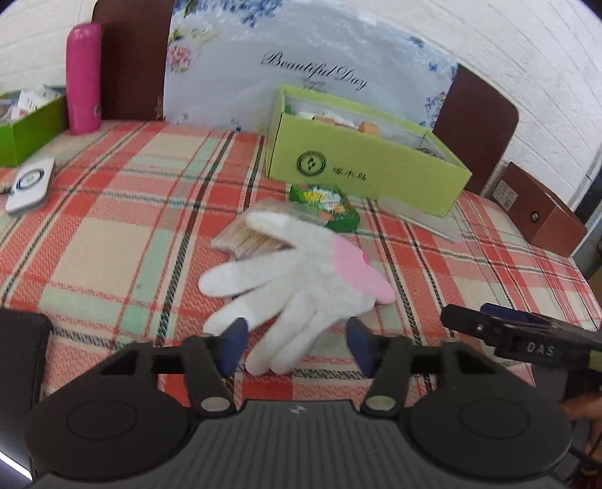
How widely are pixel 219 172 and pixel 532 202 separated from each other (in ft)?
2.030

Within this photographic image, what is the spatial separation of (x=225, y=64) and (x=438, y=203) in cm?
39.0

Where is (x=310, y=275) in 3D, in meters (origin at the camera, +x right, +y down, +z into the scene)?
(0.010, 0.016, 0.207)

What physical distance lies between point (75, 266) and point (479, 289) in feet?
1.442

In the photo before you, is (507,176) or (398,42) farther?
(507,176)

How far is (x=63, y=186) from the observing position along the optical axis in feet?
0.763

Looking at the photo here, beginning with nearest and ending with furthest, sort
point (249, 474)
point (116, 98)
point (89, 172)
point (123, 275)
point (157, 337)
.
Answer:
point (249, 474) → point (157, 337) → point (123, 275) → point (89, 172) → point (116, 98)

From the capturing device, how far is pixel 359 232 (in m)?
0.307

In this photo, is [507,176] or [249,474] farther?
[507,176]

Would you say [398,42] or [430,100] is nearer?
[398,42]

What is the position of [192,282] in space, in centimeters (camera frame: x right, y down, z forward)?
(-8.3, 2.2, 20.8)

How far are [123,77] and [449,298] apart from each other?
0.586 metres

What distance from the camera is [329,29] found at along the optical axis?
324mm

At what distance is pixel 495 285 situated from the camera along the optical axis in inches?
12.59

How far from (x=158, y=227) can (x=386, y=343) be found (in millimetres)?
222

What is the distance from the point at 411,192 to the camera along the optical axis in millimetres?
355

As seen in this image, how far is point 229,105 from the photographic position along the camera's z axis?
0.406 metres

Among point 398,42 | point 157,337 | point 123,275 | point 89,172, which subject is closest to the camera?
point 157,337

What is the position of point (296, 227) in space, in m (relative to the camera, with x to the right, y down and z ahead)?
(-0.001, -0.023, 0.232)

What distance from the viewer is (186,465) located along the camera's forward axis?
3.9cm

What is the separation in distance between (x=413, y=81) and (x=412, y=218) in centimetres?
25.5

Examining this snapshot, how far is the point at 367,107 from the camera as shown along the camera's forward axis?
409mm

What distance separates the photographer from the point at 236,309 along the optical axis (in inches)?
6.84
